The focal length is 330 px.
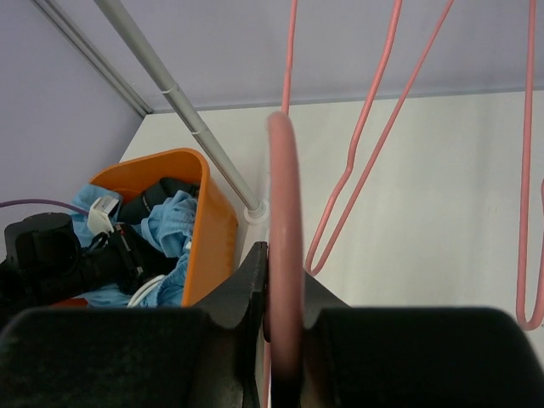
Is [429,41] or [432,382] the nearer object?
[432,382]

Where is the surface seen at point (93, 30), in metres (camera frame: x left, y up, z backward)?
(0.427, 0.416, -0.771)

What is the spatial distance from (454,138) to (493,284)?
26.4 cm

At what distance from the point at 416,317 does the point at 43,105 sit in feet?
3.059

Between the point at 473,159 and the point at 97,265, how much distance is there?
0.616m

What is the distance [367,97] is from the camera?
689 millimetres

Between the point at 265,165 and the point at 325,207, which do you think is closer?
the point at 325,207

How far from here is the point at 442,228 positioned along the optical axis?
1.689 ft

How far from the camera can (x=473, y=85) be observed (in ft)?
2.053

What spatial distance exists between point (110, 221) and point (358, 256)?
1.308 feet

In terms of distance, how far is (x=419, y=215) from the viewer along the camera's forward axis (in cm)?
53.7

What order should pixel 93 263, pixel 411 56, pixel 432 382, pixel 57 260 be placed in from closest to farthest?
1. pixel 432 382
2. pixel 57 260
3. pixel 93 263
4. pixel 411 56

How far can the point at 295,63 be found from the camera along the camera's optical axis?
2.296 ft

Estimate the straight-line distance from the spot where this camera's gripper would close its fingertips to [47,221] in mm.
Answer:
403

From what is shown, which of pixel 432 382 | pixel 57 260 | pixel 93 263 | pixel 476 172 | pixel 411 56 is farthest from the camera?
pixel 411 56

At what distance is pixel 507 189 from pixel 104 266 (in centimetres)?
61.9

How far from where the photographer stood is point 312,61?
0.684 metres

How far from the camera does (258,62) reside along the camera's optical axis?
2.373ft

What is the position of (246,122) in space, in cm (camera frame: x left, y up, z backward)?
(6.9, 20.4, -80.0)

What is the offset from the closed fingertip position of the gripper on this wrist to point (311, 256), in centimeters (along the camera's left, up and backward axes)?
(-6.2, -6.2, -40.9)

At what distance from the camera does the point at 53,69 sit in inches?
29.94

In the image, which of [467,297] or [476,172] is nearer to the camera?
[467,297]

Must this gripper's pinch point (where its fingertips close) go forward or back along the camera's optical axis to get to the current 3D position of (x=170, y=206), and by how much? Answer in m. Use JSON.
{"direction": "forward", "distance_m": 0.370}

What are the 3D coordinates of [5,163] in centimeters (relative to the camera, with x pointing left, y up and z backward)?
(56.9, 9.3, -69.4)

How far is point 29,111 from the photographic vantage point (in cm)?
72.5

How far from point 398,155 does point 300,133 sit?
0.703 feet

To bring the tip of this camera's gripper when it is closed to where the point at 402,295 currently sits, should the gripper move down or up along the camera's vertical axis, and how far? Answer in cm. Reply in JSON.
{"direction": "down", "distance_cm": 10.9}
